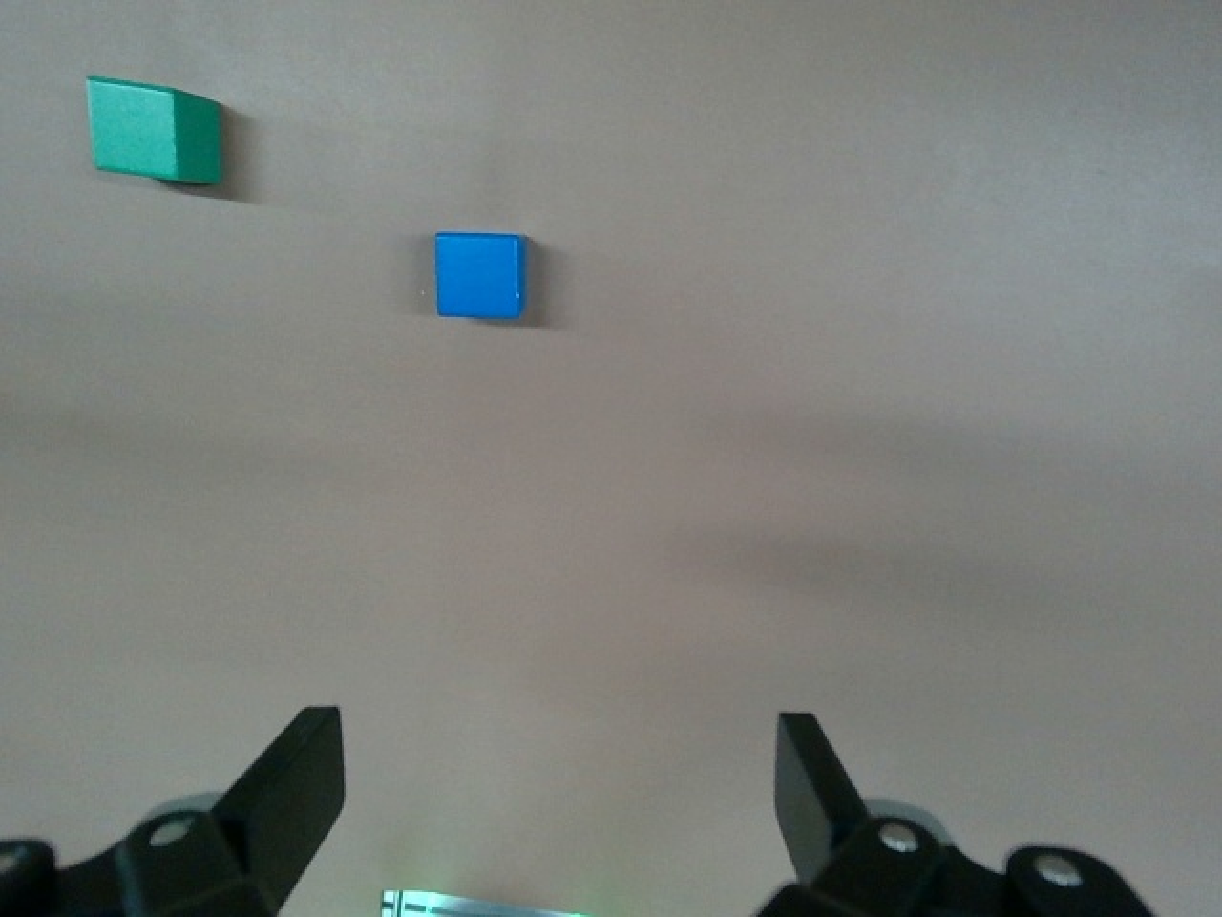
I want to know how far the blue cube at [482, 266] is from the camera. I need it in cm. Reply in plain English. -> Roughly 44.5 cm from the viewpoint.
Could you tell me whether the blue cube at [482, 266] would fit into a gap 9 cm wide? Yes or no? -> yes
